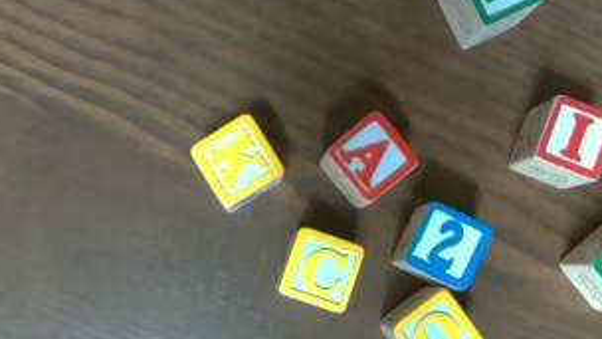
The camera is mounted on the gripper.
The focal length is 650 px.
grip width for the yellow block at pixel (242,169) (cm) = 3.0
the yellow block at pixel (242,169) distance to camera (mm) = 273
